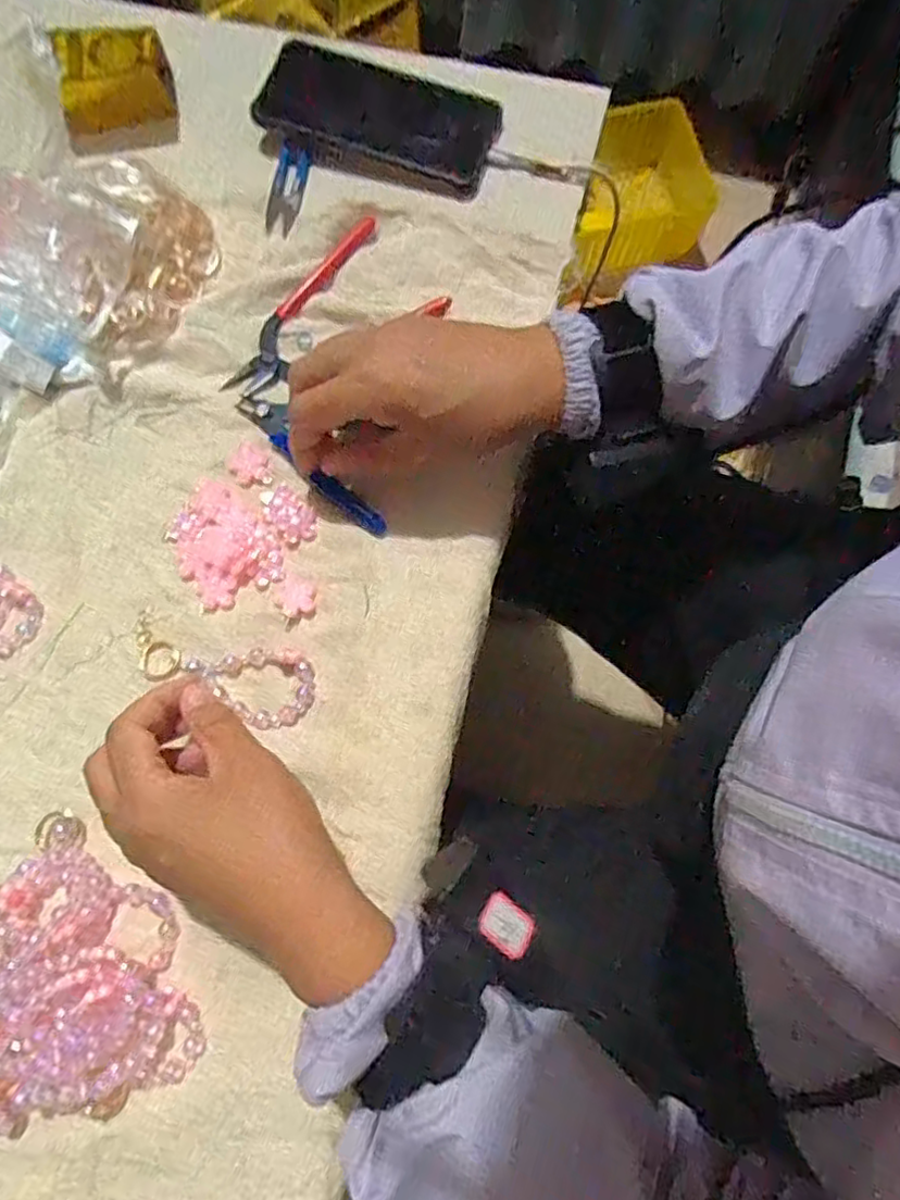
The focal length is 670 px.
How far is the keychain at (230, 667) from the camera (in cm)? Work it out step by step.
Edges: (138, 655), (315, 700)
Actual size across the line of sight ≈ 10.3 cm
Size in pixels = √((315 - 138)² + (700 - 655)²) = 183 px
Distance from the camera = focal length · actual size / size in pixels = 670 · 10.3 / 183 = 37.7 cm
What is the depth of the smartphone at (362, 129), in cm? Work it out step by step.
Edges: (261, 85), (488, 156)
Actual size across the line of sight ≈ 16.1 cm
Size in pixels = √((488 - 261)² + (156 - 85)²) = 238 px
Distance from the camera = focal length · actual size / size in pixels = 670 · 16.1 / 238 = 45.3 cm
